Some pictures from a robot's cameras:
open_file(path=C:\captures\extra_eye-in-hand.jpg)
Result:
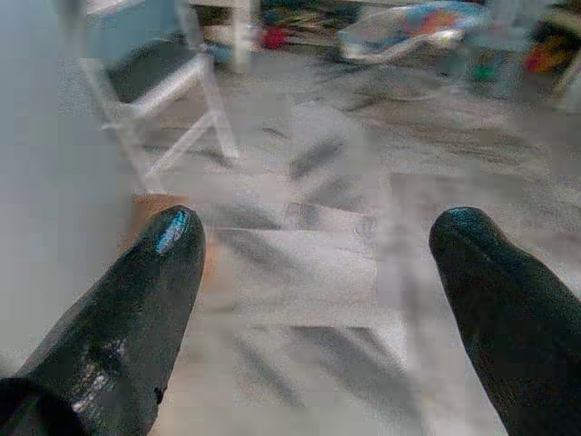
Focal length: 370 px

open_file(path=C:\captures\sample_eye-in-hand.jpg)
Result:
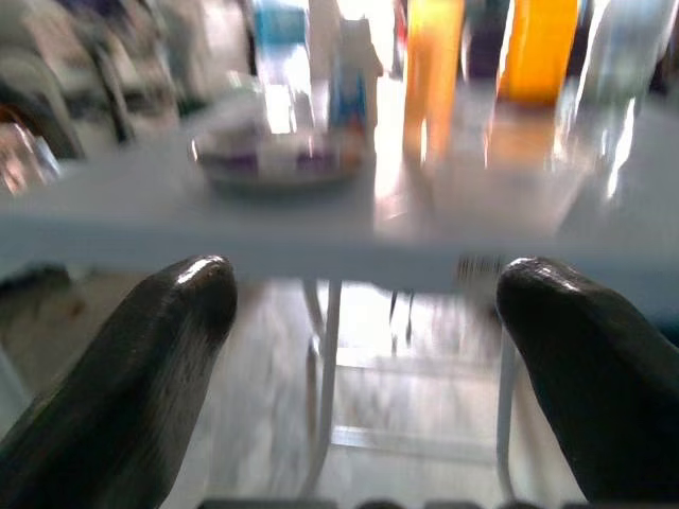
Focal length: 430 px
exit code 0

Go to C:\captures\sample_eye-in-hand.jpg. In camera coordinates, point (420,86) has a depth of 457 millimeters.
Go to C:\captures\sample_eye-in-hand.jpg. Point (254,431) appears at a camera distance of 1021 millimeters.
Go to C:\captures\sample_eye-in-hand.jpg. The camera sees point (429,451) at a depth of 962 millimeters.
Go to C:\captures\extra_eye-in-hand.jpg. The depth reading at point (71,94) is 589 millimeters.
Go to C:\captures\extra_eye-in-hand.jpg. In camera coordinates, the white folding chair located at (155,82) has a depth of 944 millimeters.
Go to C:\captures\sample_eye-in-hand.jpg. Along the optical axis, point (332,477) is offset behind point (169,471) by 843 millimeters.
